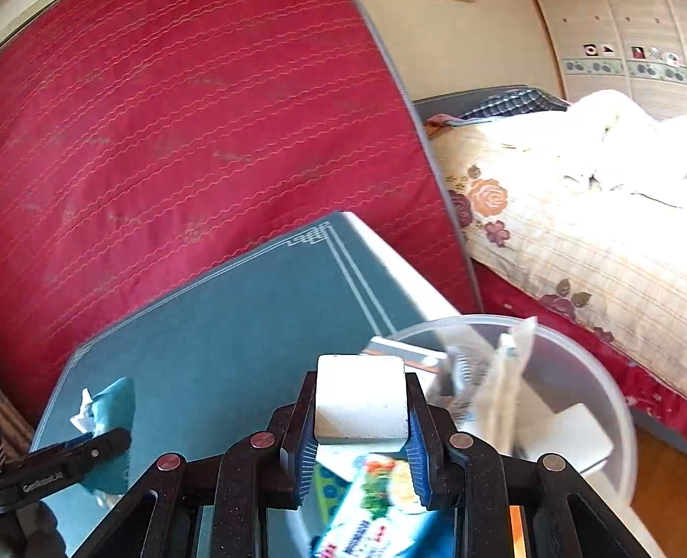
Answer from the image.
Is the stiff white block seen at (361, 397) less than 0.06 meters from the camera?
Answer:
no
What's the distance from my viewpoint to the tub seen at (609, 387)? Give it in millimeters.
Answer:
about 140 millimeters
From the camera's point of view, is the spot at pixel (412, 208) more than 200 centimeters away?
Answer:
no
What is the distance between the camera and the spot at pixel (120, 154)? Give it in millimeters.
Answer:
about 597 millimeters
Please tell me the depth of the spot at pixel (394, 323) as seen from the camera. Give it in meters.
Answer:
about 0.32 meters
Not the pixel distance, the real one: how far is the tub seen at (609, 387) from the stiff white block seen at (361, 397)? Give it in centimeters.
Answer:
about 18 centimeters
